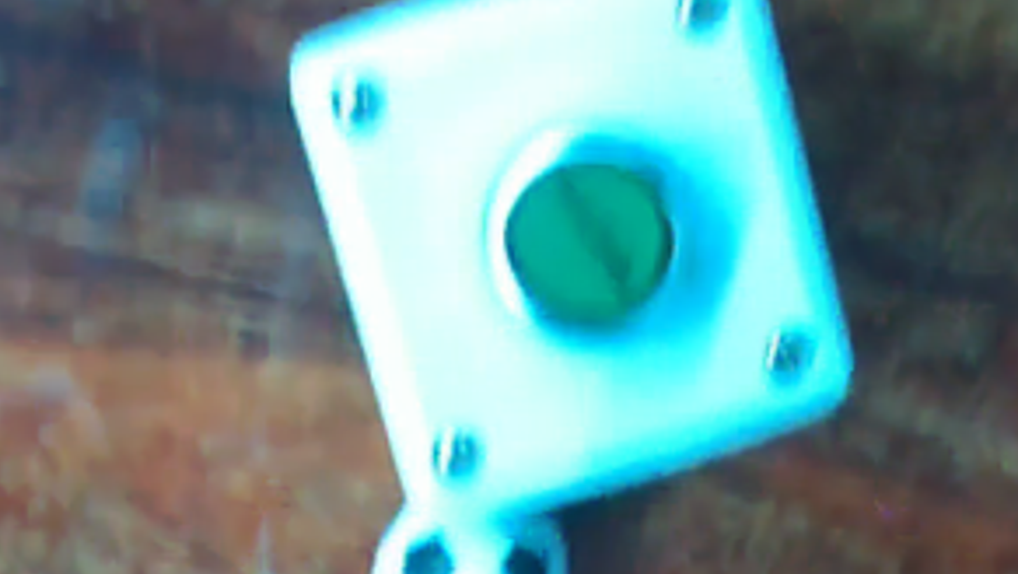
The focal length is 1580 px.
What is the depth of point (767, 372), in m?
0.236
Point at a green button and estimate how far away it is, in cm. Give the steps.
Location: (585, 225)
Edge pixels: (505, 246), (673, 246)
Size in pixels = 673 - 505 = 168 px
Actual size ~ 2.3 cm
Distance from the camera = focal length * actual size / size in pixels = 1580 * 2.3 / 168 = 21.6 cm
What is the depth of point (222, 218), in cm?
29.6
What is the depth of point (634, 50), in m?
0.228
